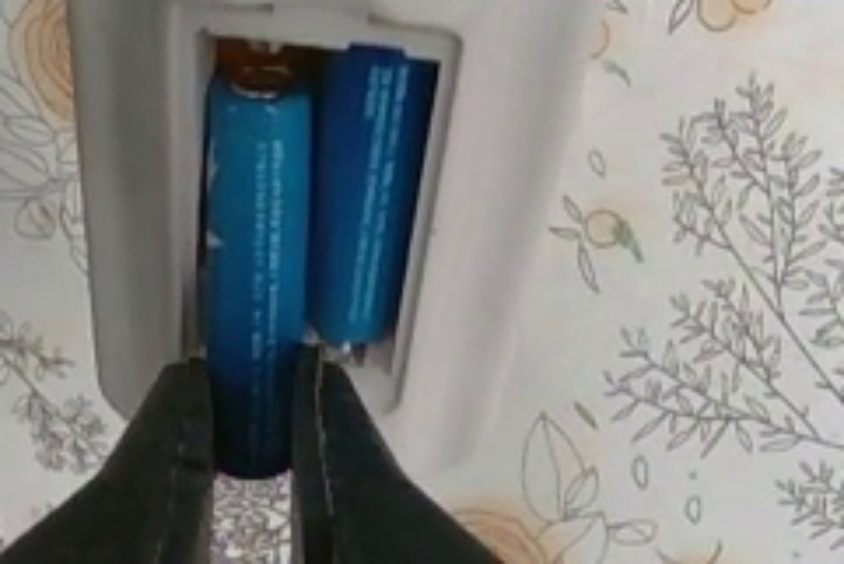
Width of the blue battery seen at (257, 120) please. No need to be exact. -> Around 0.01 m
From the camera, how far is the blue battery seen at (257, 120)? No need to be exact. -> Around 0.13 m
